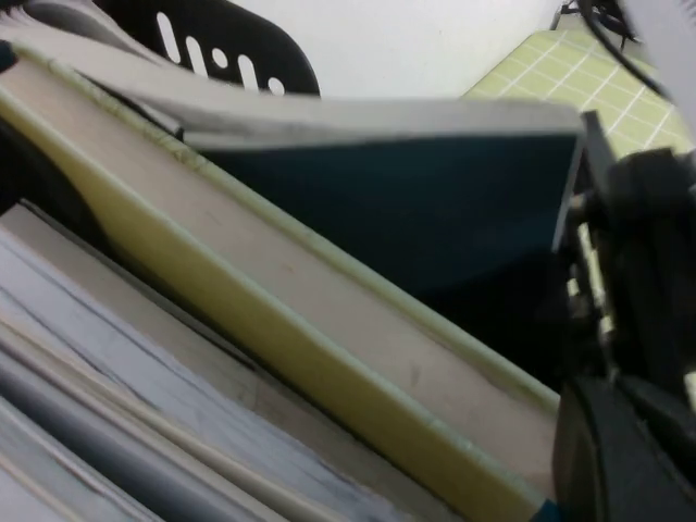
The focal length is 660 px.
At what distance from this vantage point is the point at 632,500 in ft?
0.261

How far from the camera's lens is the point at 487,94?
80.6 cm

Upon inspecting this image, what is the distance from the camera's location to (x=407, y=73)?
24.69 inches

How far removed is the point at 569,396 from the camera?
110mm

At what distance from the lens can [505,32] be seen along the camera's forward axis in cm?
79.5

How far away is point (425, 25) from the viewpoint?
60.4 cm

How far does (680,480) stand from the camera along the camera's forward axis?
84mm
